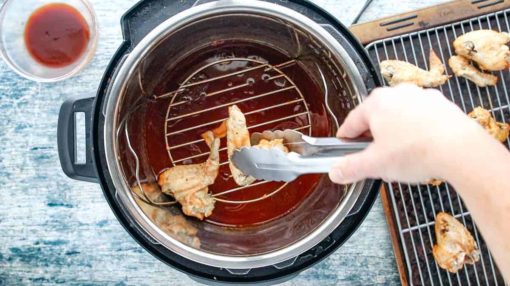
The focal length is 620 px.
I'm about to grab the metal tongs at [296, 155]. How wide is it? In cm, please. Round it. 4 centimeters
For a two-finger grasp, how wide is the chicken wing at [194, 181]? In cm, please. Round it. 6 centimeters
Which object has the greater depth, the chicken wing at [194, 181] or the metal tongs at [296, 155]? the chicken wing
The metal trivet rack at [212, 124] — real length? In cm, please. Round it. 21 centimeters
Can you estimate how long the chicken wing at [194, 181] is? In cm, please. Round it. 8 centimeters
